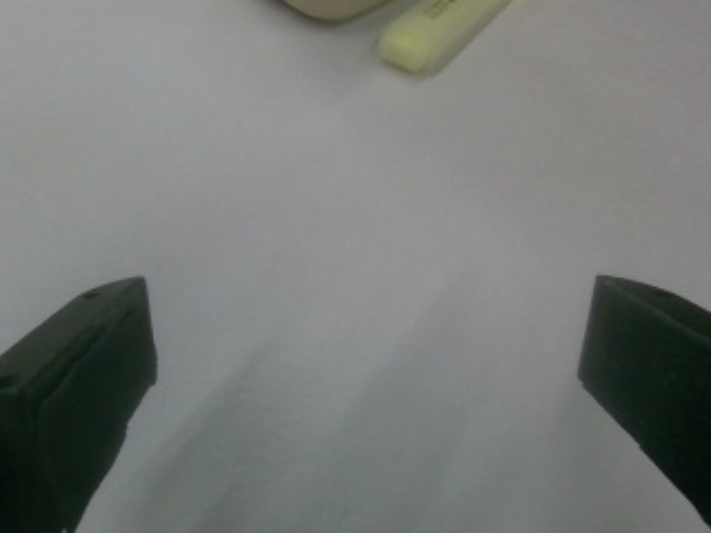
* **the surface at (623,78) range from camera (cm):** 21.1
* **depth to the surface at (272,298) (cm):** 14.3
* **the surface at (174,489) z-depth (cm):** 11.3
* **range to the surface at (307,283) (cm):** 14.6
* **the surface at (183,21) to the surface at (616,56) straight line (cm):** 19.6
* **sensor-to-surface at (647,345) distance (cm):** 8.1
* **the surface at (616,56) camera depth (cm):** 22.0
